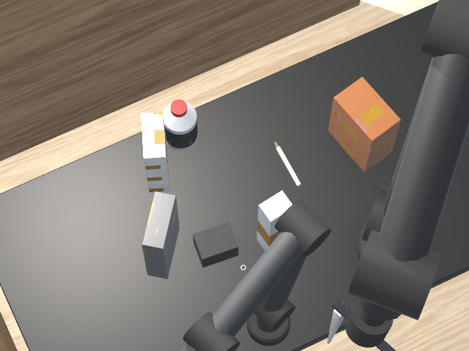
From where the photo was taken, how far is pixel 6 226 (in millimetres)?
2557

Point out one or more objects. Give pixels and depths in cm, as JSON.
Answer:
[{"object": "box", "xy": [270, 217], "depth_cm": 236.7}]

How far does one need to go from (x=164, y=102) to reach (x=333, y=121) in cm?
85.5

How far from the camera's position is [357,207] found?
257.2cm

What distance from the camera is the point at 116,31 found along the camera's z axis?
298.0cm

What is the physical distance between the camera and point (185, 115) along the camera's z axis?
2509 mm

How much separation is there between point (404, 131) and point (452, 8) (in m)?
0.748

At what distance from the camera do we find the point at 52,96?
10.203 ft

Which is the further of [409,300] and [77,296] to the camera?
[77,296]

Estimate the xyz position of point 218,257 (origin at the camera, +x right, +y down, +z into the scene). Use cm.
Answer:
(-3.0, 14.7, 250.2)

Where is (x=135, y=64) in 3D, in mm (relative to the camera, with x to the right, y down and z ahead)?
(-225, -253, 3163)

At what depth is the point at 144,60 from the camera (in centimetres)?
316.4

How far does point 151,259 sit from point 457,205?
1.919 ft

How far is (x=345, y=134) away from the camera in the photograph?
255.3cm

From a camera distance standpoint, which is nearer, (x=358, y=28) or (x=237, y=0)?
(x=237, y=0)

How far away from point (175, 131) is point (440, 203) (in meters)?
0.700

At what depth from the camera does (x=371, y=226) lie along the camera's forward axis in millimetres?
2375

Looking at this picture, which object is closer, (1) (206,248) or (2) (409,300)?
(2) (409,300)
